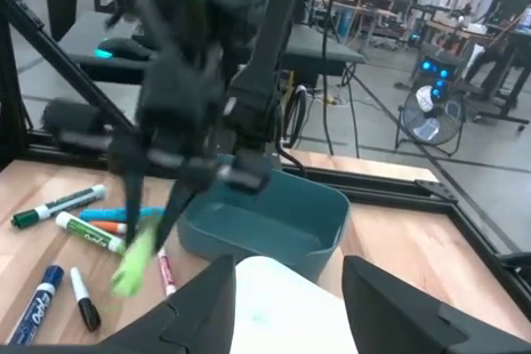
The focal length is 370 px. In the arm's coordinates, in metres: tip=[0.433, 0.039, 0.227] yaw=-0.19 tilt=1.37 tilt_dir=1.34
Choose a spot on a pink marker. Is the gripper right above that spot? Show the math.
Pink marker: pixel (166, 270)
Spot straight below the gripper: below the picture
Error right in the picture ≈ -0.067 m
Error up in the picture ≈ 0.232 m
Picture right, in the arm's axes = (cos(yaw), sin(yaw)) = (cos(-0.19), sin(-0.19)) = (0.982, -0.189)
Picture up, in the arm's axes = (-sin(yaw), cos(yaw)) = (0.189, 0.982)
Move = error right × picture right + error up × picture up = -0.067 × (0.982, -0.189) + 0.232 × (0.189, 0.982) = (-0.022, 0.240) m
Target = tip + move = (0.433, 0.039) + (-0.022, 0.240) = (0.411, 0.279) m
Length of the move = √((-0.022)² + 0.240²) = 0.241 m
Lined up (within 0.02 m)? 0.241 ≥ 0.02, so no
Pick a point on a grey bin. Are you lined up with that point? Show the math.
Grey bin: pixel (282, 224)
Spot straight below the gripper: below the picture
Error right in the picture ≈ 0.072 m
Error up in the picture ≈ 0.345 m
Picture right, in the arm's axes = (cos(yaw), sin(yaw)) = (cos(-0.19), sin(-0.19)) = (0.982, -0.189)
Picture up, in the arm's axes = (-sin(yaw), cos(yaw)) = (0.189, 0.982)
Move = error right × picture right + error up × picture up = 0.072 × (0.982, -0.189) + 0.345 × (0.189, 0.982) = (0.136, 0.325) m
Target = tip + move = (0.433, 0.039) + (0.136, 0.325) = (0.569, 0.364) m
Length of the move = √(0.136² + 0.325²) = 0.352 m
Lined up (within 0.02 m)? 0.352 ≥ 0.02, so no
